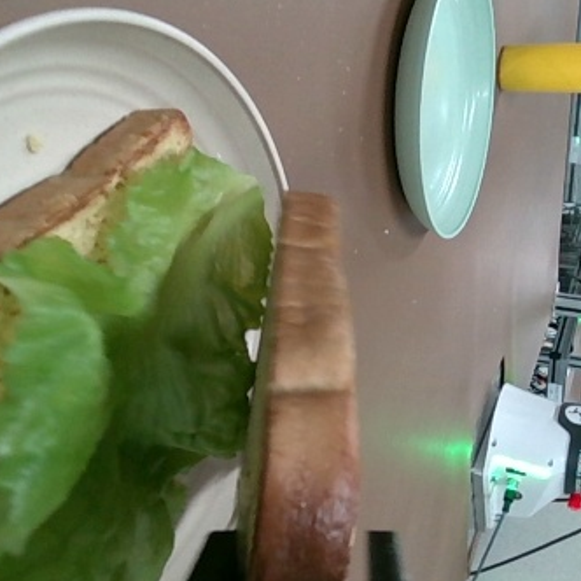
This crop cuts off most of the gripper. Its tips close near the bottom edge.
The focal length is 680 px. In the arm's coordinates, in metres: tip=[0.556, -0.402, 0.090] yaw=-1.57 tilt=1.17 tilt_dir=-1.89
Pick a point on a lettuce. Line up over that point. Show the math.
Lettuce: pixel (126, 361)
Where the gripper would land: (109, 507)
Error right in the image ≈ 0.015 m
Error up in the image ≈ 0.038 m
Image right, in the arm's axes = (cos(yaw), sin(yaw)) = (cos(-1.57), sin(-1.57)) = (0.001, -1.000)
Image up, in the arm's axes = (-sin(yaw), cos(yaw)) = (1.000, 0.001)
Move = error right × image right + error up × image up = 0.015 × (0.001, -1.000) + 0.038 × (1.000, 0.001) = (0.038, -0.015) m
Goal = tip + move = (0.556, -0.402) + (0.038, -0.015) = (0.594, -0.417) m
Length of the move = √(0.038² + (-0.015)²) = 0.041 m
Lined up to begin with (within 0.02 m)? 0.041 ≥ 0.02, so no
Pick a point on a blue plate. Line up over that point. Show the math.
Blue plate: pixel (447, 63)
Where the gripper would land: (109, 507)
Error right in the image ≈ 0.429 m
Error up in the image ≈ 0.100 m
Image right, in the arm's axes = (cos(yaw), sin(yaw)) = (cos(-1.57), sin(-1.57)) = (0.001, -1.000)
Image up, in the arm's axes = (-sin(yaw), cos(yaw)) = (1.000, 0.001)
Move = error right × image right + error up × image up = 0.429 × (0.001, -1.000) + 0.100 × (1.000, 0.001) = (0.100, -0.429) m
Goal = tip + move = (0.556, -0.402) + (0.100, -0.429) = (0.656, -0.831) m
Length of the move = √(0.100² + (-0.429)²) = 0.441 m
Lined up to begin with (within 0.02 m)? 0.441 ≥ 0.02, so no
